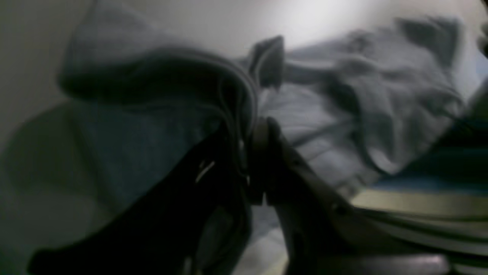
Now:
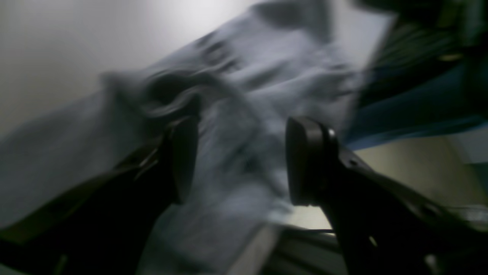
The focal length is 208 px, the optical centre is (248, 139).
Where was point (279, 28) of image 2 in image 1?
[412, 42]
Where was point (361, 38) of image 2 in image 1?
[477, 76]
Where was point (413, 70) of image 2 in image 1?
out of view
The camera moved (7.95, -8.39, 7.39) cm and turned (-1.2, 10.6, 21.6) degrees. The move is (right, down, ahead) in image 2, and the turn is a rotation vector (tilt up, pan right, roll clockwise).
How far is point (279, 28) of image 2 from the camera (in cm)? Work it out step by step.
In image 1: (412, 42)
Lens distortion: small
Without the rotation = (412, 42) rotated by (1.2, -10.6, -21.6) degrees = (318, 4)
Disparity in x = 318 - 279 = 39 px
Pixels from centre = 318 - 248 = 70 px
Depth = (focal length * move right - pixels from centre * move ahead) / disparity = (208 * 7.95 - 70 * 7.39) / 39 = (1653.6 - 517.3) / 39 = 1136.3 / 39 = 29.1 cm
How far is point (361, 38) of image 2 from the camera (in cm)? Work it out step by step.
In image 1: (477, 76)
Lens distortion: too large to triangulate
Depth: about 37.5 cm
